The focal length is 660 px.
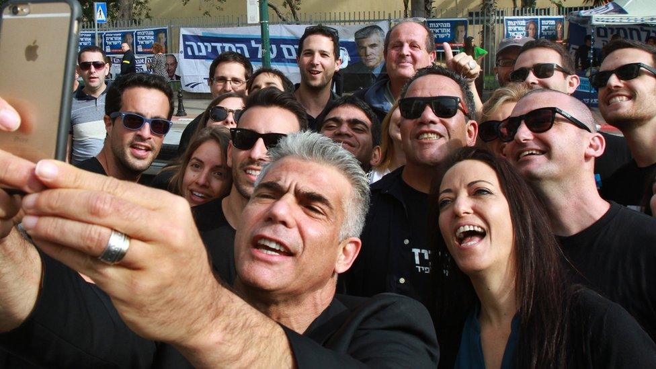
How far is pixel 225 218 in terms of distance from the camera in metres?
3.39

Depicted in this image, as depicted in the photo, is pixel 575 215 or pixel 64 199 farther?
pixel 575 215

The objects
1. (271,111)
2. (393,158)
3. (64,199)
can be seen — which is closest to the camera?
(64,199)

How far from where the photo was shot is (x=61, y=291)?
1.81 metres

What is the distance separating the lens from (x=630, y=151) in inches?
163

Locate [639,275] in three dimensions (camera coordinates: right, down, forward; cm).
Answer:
(121, 36, 259)

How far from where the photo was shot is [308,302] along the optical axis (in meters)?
2.39

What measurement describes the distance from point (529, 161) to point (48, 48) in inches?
94.3

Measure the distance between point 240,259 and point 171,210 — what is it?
118cm

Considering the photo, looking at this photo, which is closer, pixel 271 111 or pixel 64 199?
pixel 64 199

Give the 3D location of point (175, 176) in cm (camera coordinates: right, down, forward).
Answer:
(-99, -5, 431)

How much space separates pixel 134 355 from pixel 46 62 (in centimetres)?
105

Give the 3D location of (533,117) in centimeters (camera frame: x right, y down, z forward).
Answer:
(99, -33, 321)

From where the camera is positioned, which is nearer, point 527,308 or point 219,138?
point 527,308

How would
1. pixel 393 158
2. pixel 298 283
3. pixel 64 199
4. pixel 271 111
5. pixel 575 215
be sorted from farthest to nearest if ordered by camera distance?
pixel 393 158
pixel 271 111
pixel 575 215
pixel 298 283
pixel 64 199

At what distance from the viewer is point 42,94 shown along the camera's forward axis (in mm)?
1217

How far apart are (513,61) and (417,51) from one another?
1.20 metres

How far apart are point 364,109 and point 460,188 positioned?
5.93 ft

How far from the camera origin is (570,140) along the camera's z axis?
10.2 ft

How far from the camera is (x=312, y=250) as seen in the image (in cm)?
234

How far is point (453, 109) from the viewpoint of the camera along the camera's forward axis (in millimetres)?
3771

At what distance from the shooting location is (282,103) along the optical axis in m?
3.83

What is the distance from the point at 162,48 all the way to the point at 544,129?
17.2 meters
